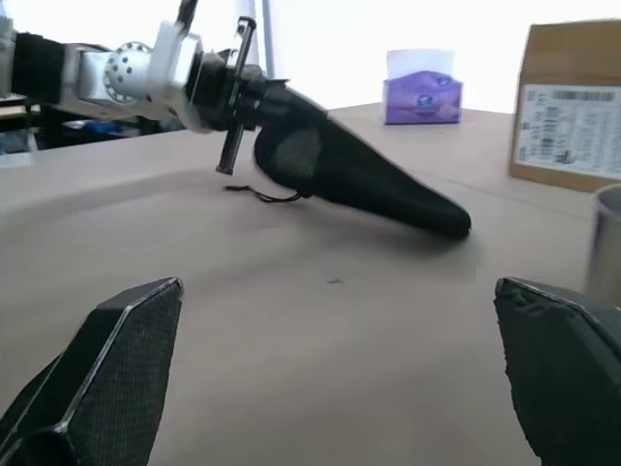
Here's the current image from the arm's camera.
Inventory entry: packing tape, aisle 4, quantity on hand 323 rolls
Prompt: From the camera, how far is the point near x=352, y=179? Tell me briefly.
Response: Close to 0.314 m.

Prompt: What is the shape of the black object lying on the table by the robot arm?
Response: Long and tapered

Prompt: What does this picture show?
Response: A robot arm's gripper is at a long black object on a table, with a purple tissue pack, a cardboard box and part of a grey container nearby, seen between two dark gripper fingers.

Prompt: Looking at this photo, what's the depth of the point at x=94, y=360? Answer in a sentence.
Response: That's 0.062 m.

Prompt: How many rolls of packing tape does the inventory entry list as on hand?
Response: The entry lists 323 rolls on hand.

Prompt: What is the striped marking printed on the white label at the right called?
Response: Barcode

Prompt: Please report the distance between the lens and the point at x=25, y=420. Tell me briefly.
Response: About 0.054 m from the camera.

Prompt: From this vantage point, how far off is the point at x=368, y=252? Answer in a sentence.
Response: Its depth is about 0.296 m.

